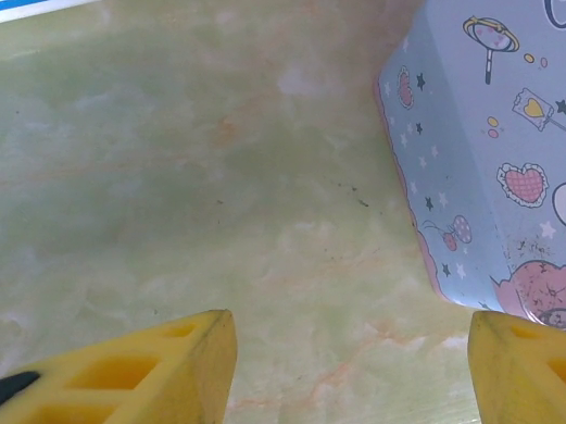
1. What lateral and vertical jog brings the TCP onto the line toward the pale blue cartoon tin at 542,129, in millimetres? No need to be exact. Use a full sentence.
To center the pale blue cartoon tin at 542,129 on the tool axis, the gripper moves 67 millimetres right and 12 millimetres up.
2. Please tell me the depth of the pale blue cartoon tin at 542,129 as seen from the camera. In millimetres, please. No need to be exact. Use a full sentence.
The pale blue cartoon tin at 542,129 sits 151 millimetres from the camera.
